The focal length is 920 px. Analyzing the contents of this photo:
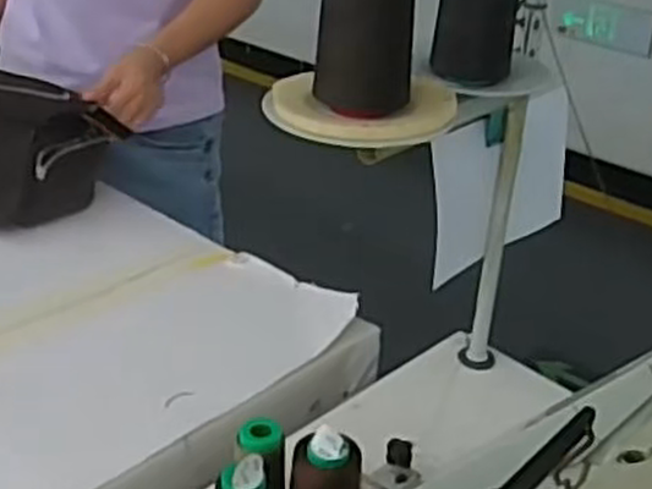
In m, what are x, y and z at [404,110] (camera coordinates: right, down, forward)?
(0.053, -0.090, 0.612)

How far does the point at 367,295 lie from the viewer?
1.51 meters

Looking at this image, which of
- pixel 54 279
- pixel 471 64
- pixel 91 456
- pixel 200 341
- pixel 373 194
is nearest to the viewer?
pixel 471 64

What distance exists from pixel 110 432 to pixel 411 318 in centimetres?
74.3

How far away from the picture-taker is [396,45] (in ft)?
1.93

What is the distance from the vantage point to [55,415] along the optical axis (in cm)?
82.4

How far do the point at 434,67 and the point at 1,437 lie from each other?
0.47 m

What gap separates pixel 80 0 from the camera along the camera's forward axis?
3.947ft

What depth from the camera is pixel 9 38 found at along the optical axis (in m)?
1.32

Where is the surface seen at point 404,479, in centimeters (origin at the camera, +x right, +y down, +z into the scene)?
(6.5, 19.3, 76.5)

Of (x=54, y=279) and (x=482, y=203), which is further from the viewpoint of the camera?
(x=54, y=279)

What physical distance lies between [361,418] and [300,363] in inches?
3.80

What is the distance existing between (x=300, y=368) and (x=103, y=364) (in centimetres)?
18.7

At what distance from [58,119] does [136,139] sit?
0.693 feet

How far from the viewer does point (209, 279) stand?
1.04 m

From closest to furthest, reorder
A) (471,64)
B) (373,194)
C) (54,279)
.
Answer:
(471,64)
(54,279)
(373,194)

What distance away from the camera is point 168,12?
123.2cm

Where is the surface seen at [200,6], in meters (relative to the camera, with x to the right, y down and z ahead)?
(-0.172, -0.325, 1.252)

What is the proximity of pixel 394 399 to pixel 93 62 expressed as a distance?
0.65 meters

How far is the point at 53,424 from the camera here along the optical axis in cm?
81.2

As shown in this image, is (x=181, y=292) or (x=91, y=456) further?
(x=181, y=292)

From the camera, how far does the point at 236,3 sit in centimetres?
128.1

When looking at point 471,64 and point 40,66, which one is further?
point 40,66
